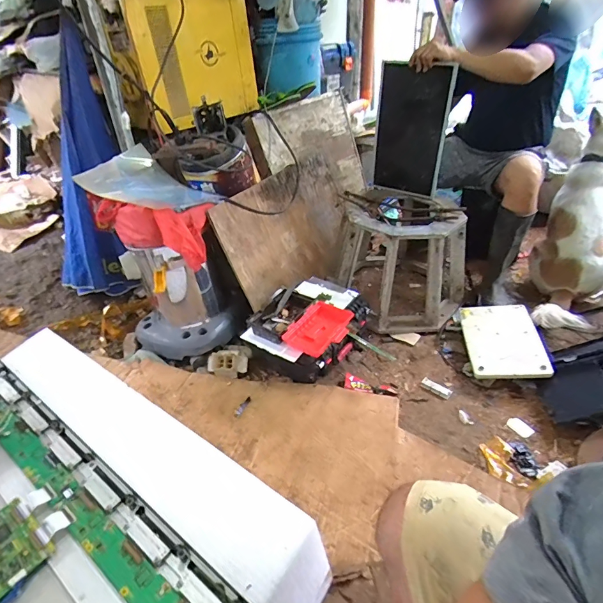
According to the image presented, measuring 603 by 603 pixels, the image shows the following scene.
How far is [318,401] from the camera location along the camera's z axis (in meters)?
1.102

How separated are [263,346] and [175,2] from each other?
3.772 feet

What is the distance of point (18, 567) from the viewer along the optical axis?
0.503m

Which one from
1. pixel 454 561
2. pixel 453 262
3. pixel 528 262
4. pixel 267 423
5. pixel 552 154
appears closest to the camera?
pixel 454 561

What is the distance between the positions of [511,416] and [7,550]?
44.47 inches

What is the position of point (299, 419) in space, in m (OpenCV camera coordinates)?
(-0.006, 0.320, 1.057)

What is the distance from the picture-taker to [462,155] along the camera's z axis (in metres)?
1.570

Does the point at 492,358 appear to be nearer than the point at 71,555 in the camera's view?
No

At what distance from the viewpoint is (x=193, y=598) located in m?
0.463

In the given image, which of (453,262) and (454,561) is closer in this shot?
(454,561)

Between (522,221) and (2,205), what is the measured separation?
250.2cm

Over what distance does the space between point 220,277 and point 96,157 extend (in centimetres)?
65.6

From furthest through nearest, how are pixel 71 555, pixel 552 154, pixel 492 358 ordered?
pixel 552 154
pixel 492 358
pixel 71 555

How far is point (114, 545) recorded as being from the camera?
0.518 m

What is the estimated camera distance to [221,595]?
0.466 m

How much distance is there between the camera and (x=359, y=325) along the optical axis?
124.6cm

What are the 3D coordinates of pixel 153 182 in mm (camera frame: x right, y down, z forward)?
(-505, -407, 1337)

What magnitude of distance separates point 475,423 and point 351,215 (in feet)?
2.397

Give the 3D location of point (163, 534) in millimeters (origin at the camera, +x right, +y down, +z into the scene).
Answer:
(-183, 310, 521)

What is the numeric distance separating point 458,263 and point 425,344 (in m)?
0.322

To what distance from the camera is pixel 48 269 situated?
177.6cm

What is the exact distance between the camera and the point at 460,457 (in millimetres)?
947
